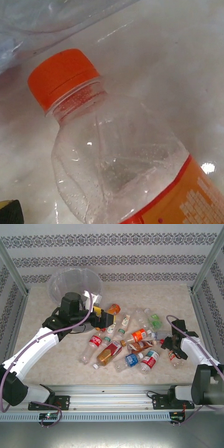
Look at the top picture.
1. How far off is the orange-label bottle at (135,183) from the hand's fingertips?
11 mm
